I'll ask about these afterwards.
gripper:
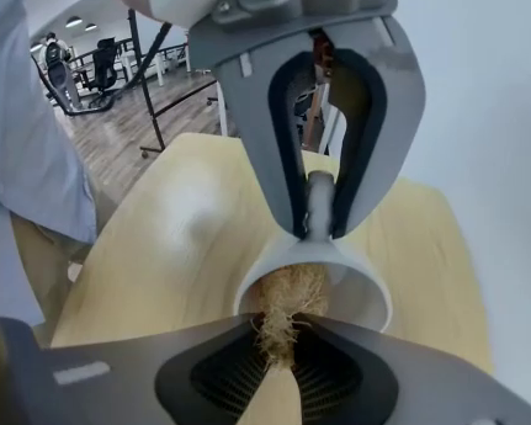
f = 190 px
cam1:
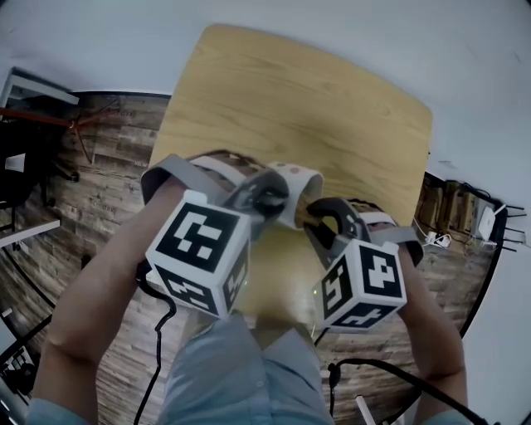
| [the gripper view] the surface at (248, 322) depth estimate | 92 mm |
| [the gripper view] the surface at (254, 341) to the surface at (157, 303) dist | 145 mm |
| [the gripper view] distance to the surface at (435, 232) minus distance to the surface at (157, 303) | 79 mm |
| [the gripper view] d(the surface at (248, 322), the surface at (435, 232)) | 354 mm |
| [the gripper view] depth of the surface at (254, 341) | 87 mm |
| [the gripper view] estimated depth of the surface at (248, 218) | 247 mm |
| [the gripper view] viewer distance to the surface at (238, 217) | 248 mm |
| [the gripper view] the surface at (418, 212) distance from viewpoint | 279 mm |
